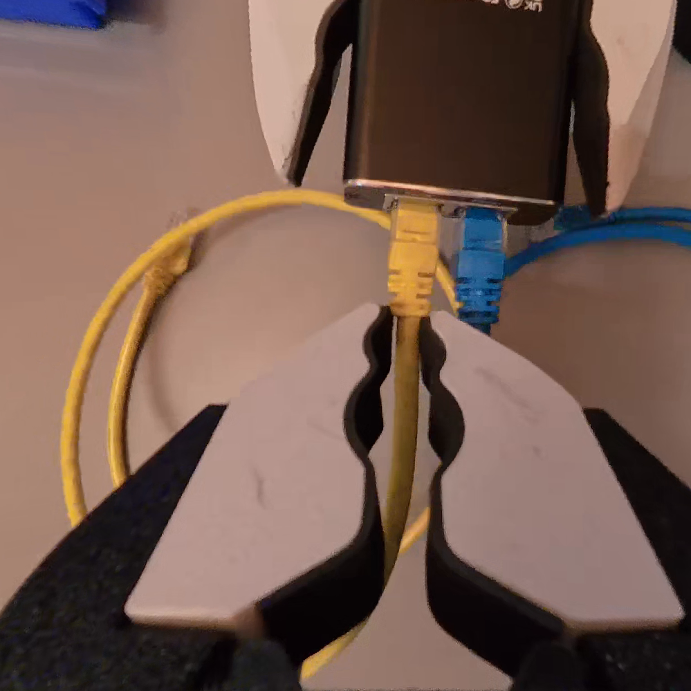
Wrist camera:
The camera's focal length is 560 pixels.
Prompt: depth of the black switch near <464, 69>
In m, please.
Response: 0.128

Prompt: How much distance separates the camera from the yellow plug near <412, 263> (m)?
Response: 0.131

Prompt: Report the depth value at the blue plug near <480, 270>. In m, please.
Response: 0.135

Prompt: Find which of pixel <432, 191> and pixel <648, 152> lies farther from the camera.
Response: pixel <648, 152>

Prompt: I'd like the distance from the camera to pixel <111, 142>. In m, please.
Response: 0.280

Prompt: Is the camera more than 0.2 m away from pixel <146, 274>?
Response: Yes.

